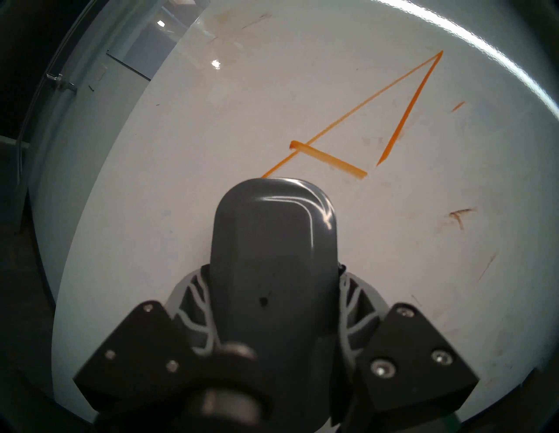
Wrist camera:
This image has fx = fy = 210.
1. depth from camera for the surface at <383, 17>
115 mm.
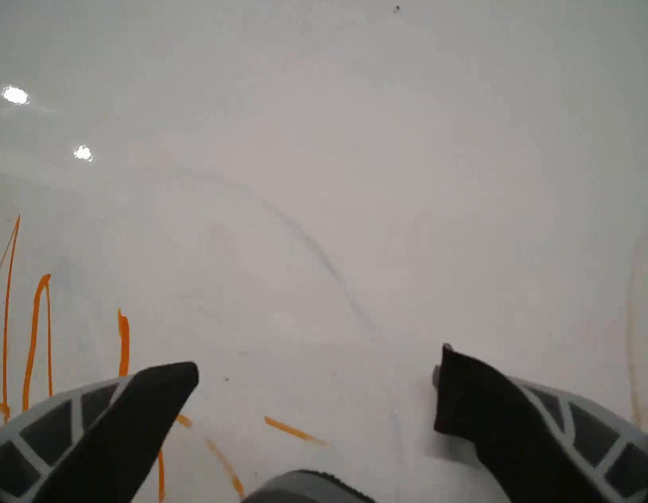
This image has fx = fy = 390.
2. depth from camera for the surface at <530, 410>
75 mm.
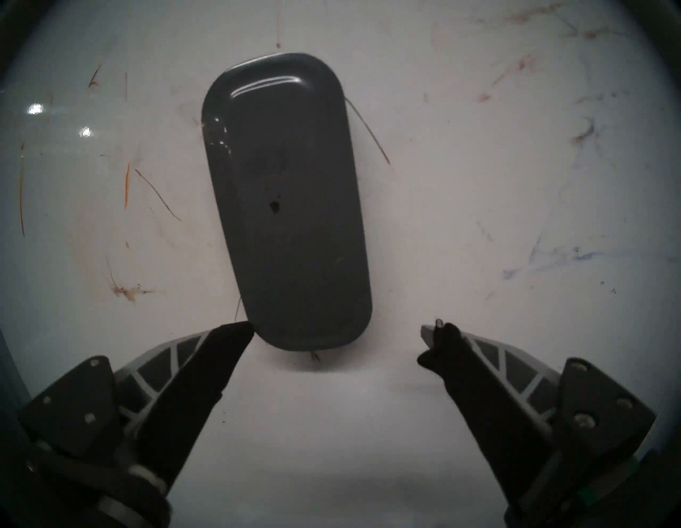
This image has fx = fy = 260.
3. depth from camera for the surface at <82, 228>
136 mm.
